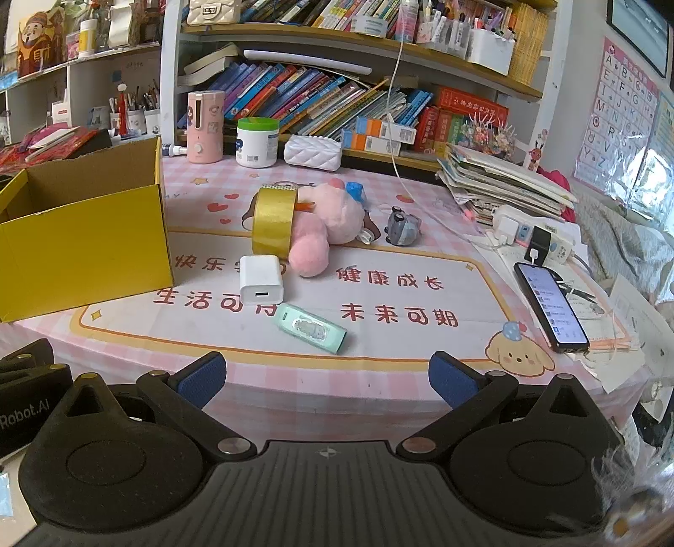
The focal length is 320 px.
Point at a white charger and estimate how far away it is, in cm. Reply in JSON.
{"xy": [261, 280], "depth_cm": 31.1}
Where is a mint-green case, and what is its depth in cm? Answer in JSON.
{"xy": [311, 328], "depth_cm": 27.9}
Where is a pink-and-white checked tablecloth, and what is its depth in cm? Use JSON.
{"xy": [295, 387], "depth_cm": 24.9}
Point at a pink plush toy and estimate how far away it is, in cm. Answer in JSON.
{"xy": [324, 227], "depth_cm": 36.7}
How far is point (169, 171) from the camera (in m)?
0.59
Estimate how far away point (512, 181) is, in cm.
53.3
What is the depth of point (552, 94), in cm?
55.0
